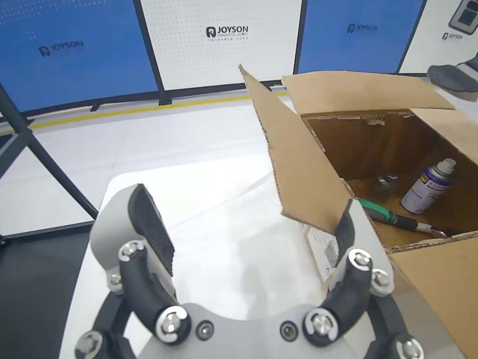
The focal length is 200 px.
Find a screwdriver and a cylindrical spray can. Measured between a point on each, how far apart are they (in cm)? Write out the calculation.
Screwdriver: at (386, 215), depth ≈ 34.3 cm
Cylindrical spray can: at (428, 187), depth ≈ 31.6 cm
Gap across the image ≈ 7.4 cm
Depth gap = 34.3 - 31.6 = 2.7 cm
Distance = √(gap across the image² + depth gap²) = √(7.4² + 2.7²) = 7.9 cm
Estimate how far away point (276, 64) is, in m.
2.206
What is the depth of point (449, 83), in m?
0.188
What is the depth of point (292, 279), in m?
0.300
